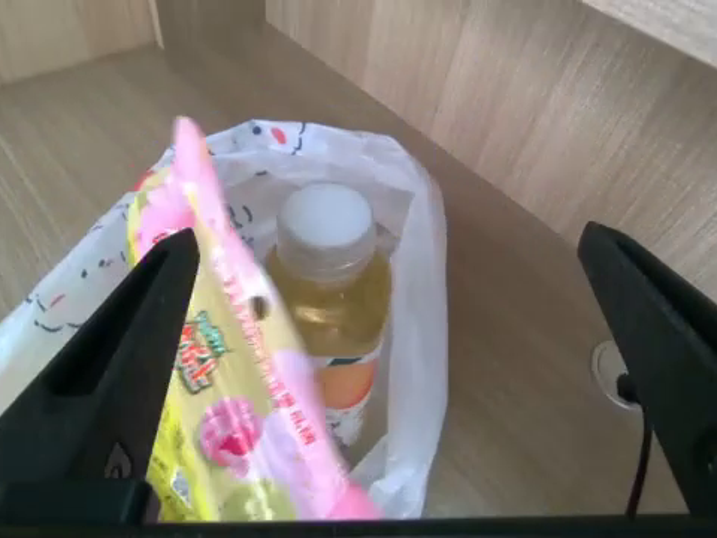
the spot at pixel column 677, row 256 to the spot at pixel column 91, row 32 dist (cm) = 57.5
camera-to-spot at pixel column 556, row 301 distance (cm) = 43.4
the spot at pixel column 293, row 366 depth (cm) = 18.3
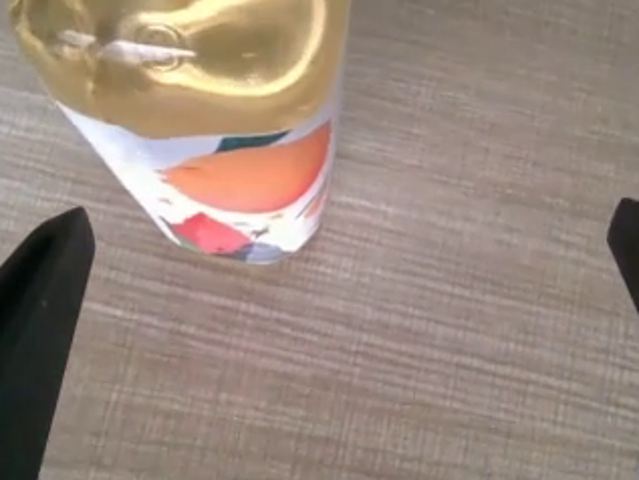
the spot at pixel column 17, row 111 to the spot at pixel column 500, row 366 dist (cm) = 21.3
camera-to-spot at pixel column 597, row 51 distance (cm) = 29.0
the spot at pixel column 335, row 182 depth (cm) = 26.3
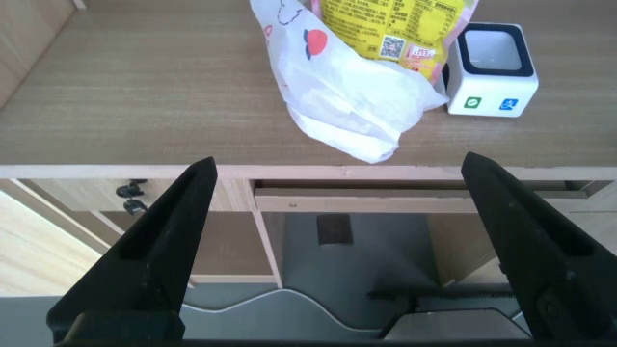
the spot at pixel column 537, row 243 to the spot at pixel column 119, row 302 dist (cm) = 10.6
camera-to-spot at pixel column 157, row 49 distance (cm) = 45.7
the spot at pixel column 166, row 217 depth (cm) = 9.6
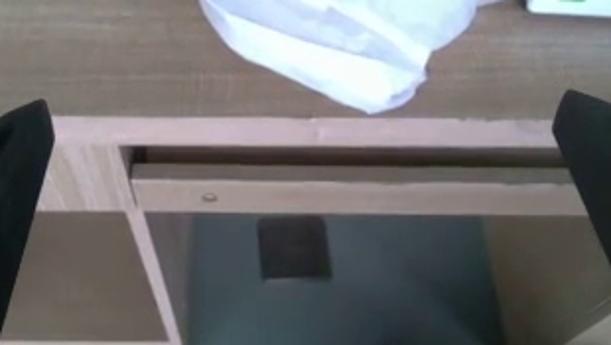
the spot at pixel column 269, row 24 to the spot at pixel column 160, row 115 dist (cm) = 7.9
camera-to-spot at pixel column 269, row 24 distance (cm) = 31.0
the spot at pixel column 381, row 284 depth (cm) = 103.0
